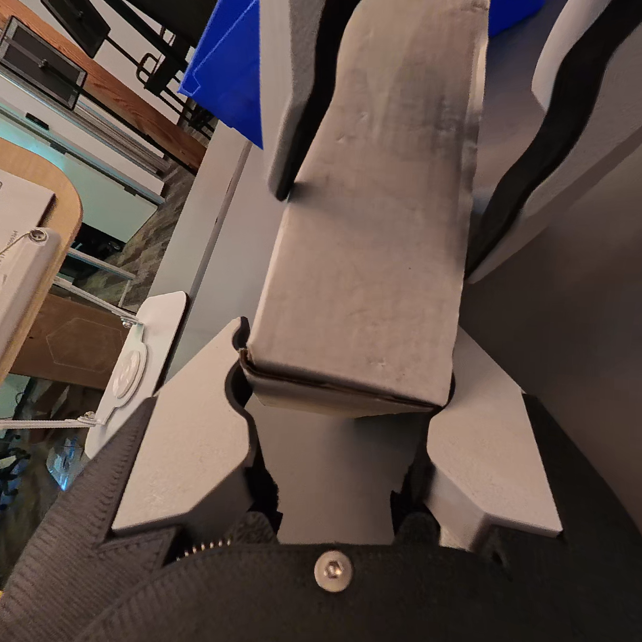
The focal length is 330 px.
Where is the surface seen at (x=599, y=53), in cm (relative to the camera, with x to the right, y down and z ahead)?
(5.0, -4.8, 5.9)

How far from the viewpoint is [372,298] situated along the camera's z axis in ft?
0.270

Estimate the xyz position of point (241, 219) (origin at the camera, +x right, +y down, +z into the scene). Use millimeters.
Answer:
(-87, -112, 387)

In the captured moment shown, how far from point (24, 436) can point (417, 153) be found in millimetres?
6517

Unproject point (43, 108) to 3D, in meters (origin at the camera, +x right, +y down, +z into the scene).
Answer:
(-2.474, -1.887, 3.309)

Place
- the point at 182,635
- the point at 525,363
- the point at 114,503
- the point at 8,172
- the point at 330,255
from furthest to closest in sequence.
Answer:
the point at 8,172
the point at 525,363
the point at 330,255
the point at 114,503
the point at 182,635

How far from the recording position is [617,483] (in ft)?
0.313

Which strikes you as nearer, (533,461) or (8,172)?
(533,461)

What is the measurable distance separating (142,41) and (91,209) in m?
1.787

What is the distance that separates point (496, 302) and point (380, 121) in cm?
9.5

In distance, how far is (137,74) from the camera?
2141 millimetres

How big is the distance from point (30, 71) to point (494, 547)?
2.710 m

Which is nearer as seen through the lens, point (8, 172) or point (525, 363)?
point (525, 363)

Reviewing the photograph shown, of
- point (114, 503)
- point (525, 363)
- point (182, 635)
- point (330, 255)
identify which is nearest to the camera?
point (182, 635)

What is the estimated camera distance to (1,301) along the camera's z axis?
0.919 feet

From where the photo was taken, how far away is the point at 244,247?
35.3 centimetres

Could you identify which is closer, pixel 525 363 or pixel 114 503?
pixel 114 503

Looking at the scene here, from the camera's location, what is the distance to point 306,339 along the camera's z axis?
0.255 ft

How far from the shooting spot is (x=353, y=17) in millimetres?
110

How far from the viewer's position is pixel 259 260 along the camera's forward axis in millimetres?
322

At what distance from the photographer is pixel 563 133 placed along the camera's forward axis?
67 mm

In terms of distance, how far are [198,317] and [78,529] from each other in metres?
0.324

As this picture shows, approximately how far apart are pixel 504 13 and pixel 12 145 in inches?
15.76
